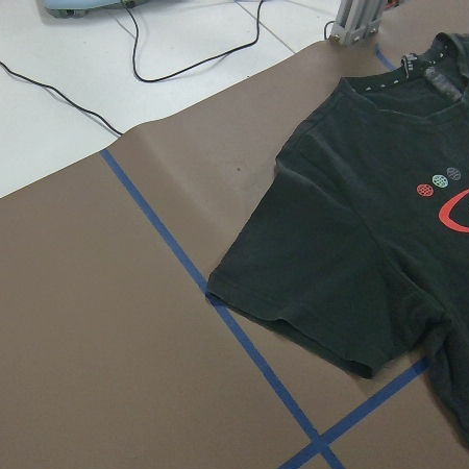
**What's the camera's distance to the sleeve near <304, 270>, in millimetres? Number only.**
505

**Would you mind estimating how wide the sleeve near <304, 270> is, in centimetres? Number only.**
19.2

